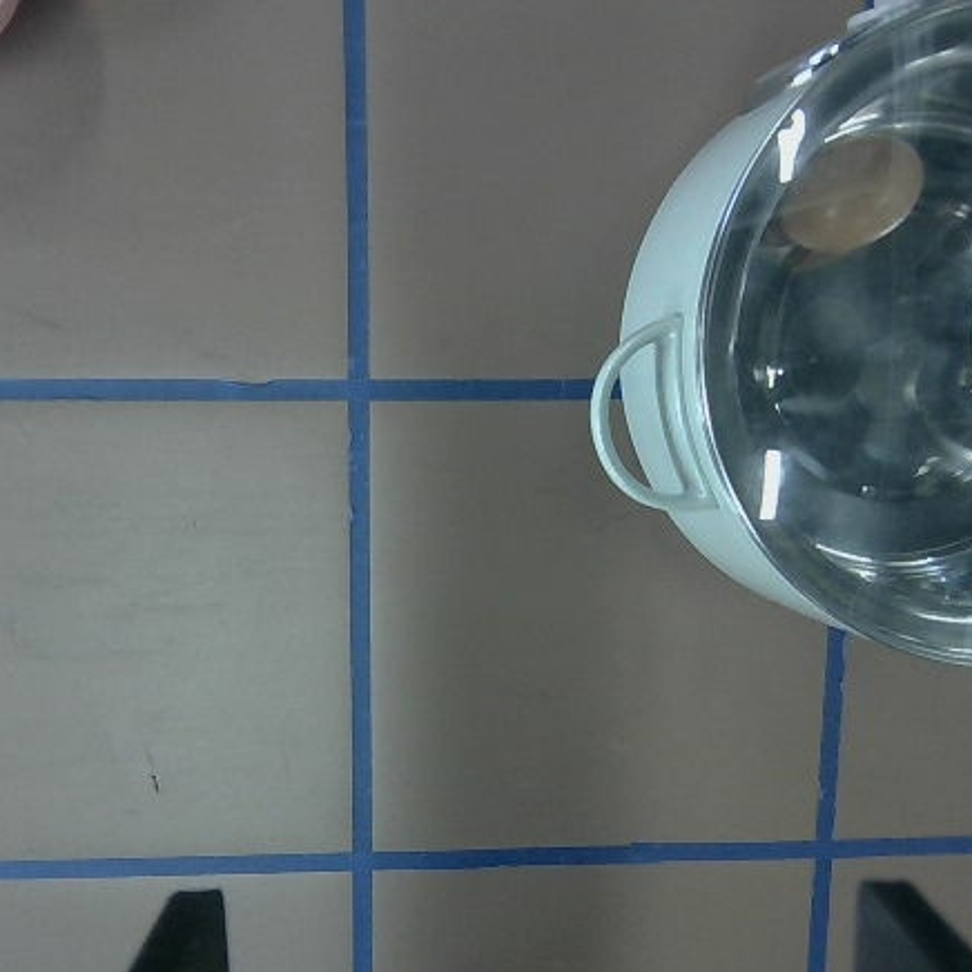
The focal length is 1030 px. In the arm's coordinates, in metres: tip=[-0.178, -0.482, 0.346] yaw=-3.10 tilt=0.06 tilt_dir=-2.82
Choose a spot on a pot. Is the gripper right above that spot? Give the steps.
Pot: pixel (883, 366)
Spot straight below the gripper: (443, 587)
Error right in the image ≈ 0.197 m
Error up in the image ≈ 0.100 m
Image right, in the arm's axes = (cos(yaw), sin(yaw)) = (cos(-3.10), sin(-3.10)) = (-0.999, -0.042)
Image up, in the arm's axes = (-sin(yaw), cos(yaw)) = (0.042, -0.999)
Move = error right × image right + error up × image up = 0.197 × (-0.999, -0.042) + 0.100 × (0.042, -0.999) = (-0.193, -0.108) m
Target = tip + move = (-0.178, -0.482) + (-0.193, -0.108) = (-0.371, -0.590) m
Length of the move = √((-0.193)² + (-0.108)²) = 0.221 m
Lined up (within 0.02 m)? 0.221 ≥ 0.02, so no
